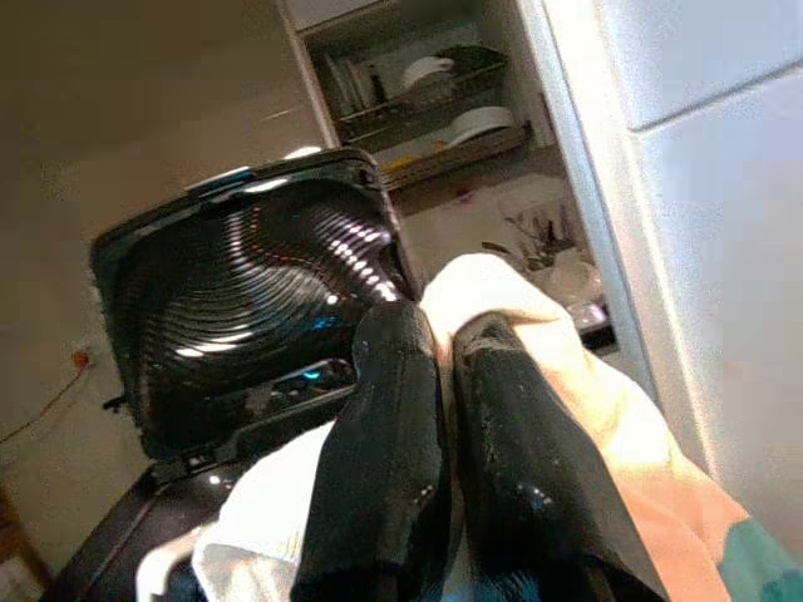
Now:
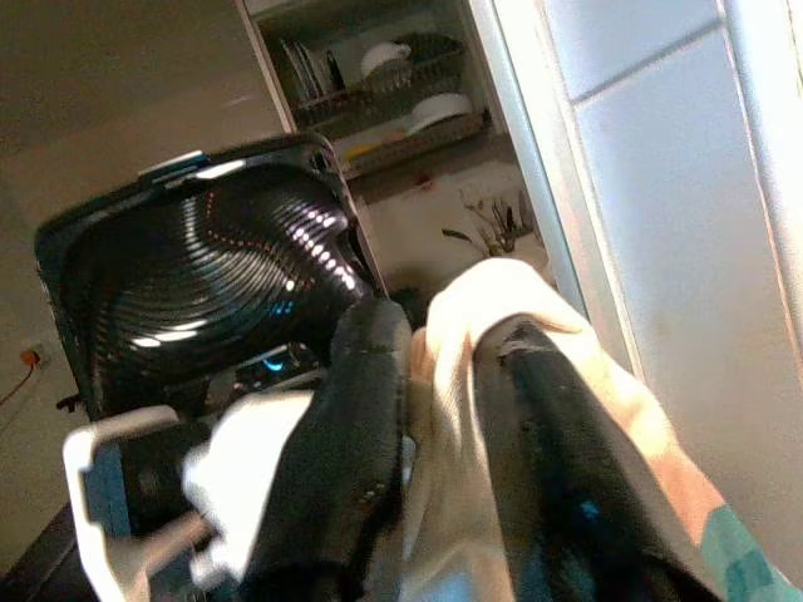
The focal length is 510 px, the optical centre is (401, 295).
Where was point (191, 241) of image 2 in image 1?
[236, 255]
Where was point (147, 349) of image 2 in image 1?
[191, 359]
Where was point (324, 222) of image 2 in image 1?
[366, 237]
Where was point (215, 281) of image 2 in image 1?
[258, 295]
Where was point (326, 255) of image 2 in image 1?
[368, 270]
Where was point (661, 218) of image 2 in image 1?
[730, 255]
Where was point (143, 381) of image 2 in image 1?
[187, 391]
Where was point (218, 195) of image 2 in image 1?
[264, 209]
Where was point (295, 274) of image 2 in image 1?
[337, 288]
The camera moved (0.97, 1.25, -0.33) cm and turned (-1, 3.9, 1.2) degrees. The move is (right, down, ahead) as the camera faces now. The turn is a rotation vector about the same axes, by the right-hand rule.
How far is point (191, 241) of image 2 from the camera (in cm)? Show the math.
Match in image 1: (236, 255)
Lens distortion: small
Corrected for the turn = (236, 255) rotated by (1, -3.9, -1.2) degrees = (196, 249)
Disparity in y = 249 - 241 = 8 px, too small to triangulate
Depth by eye ≈ 79.5 cm
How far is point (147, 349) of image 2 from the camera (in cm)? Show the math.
Match in image 1: (191, 359)
Lens distortion: small
Corrected for the turn = (191, 359) rotated by (1, -3.9, -1.2) degrees = (151, 357)
Disparity in y = 357 - 349 = 8 px, too small to triangulate
Depth by eye ≈ 78.0 cm
